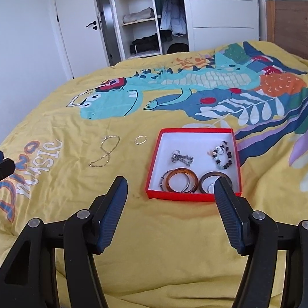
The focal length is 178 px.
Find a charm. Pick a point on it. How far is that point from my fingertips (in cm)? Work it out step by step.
Where the fingertips would meet: pixel (172, 183), depth ≈ 12.9 cm
Charm: pixel (182, 158), depth ≈ 45.2 cm
Forward = object depth - fingertip depth = 45.2 - 12.9 = 32.3 cm
Right of the fingertips ≈ 2.8 cm
Down from the fingertips ≈ 2.5 cm
Straight-line distance = √(forward² + right² + down²) = √(32.3² + 2.8² + 2.5²) = 32.5 cm
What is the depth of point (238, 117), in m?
0.553
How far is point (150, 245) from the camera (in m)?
0.284
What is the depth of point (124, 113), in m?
0.680
